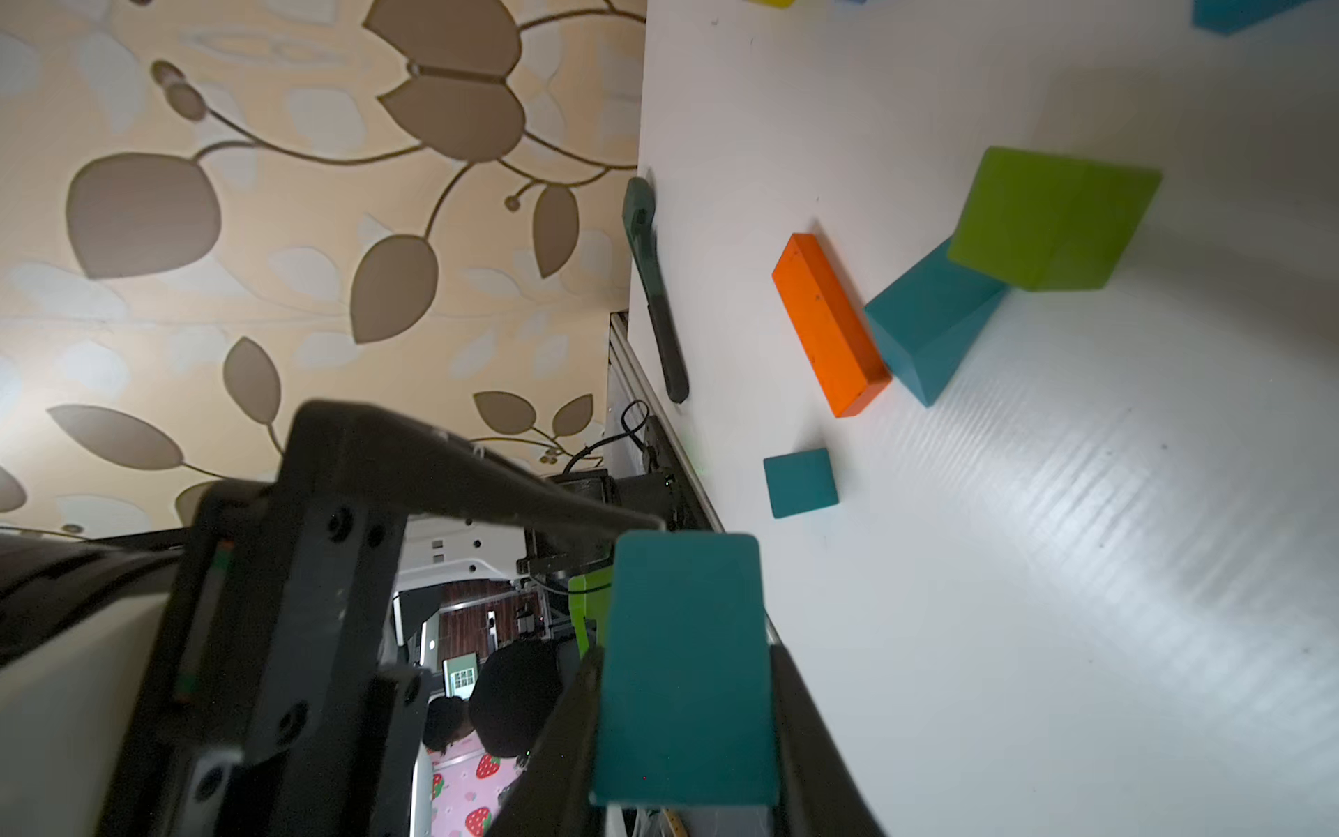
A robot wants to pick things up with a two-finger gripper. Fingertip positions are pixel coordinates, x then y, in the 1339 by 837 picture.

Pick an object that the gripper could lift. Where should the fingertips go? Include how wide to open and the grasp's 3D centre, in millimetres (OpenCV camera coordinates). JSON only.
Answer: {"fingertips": [[785, 419], [840, 550]], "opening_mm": 71, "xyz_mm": [70, 35, 249]}

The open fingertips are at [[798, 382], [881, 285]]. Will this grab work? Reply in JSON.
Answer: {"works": true}

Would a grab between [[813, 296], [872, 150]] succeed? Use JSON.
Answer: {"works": false, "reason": "finger_hits_object"}

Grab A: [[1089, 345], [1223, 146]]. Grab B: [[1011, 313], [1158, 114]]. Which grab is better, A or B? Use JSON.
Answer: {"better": "B", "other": "slips"}

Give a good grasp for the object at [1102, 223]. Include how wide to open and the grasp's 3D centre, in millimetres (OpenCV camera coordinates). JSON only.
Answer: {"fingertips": [[1010, 301], [1110, 123]], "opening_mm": 47, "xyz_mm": [107, -50, 134]}

